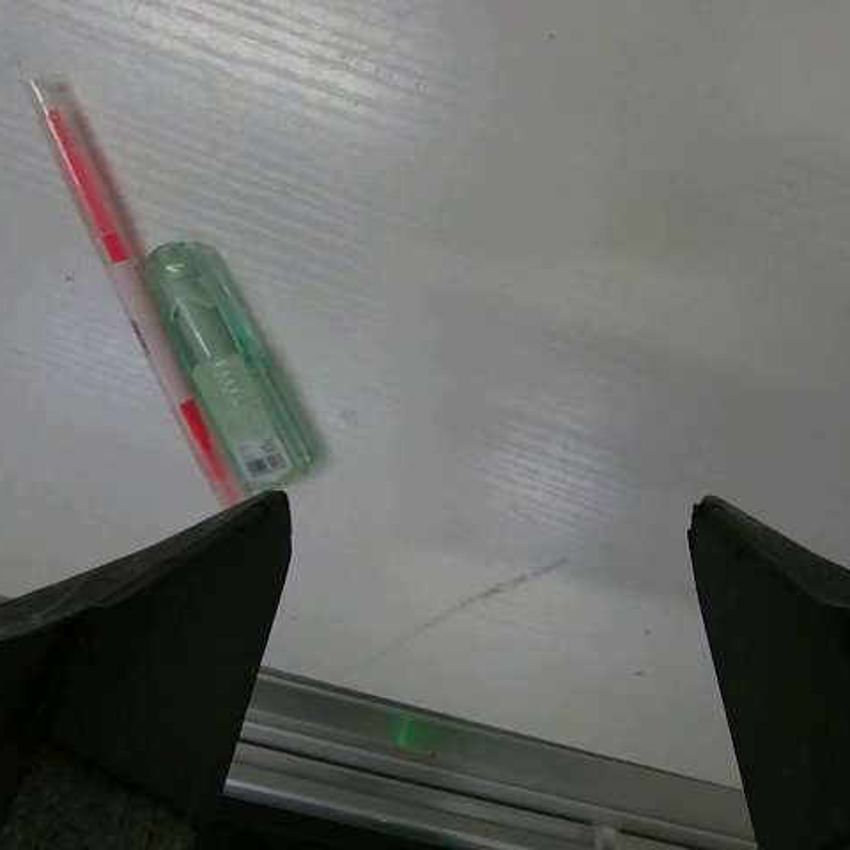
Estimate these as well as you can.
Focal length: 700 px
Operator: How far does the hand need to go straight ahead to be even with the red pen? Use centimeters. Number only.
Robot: 12.0
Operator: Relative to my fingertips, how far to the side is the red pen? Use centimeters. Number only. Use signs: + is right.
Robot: -13.1
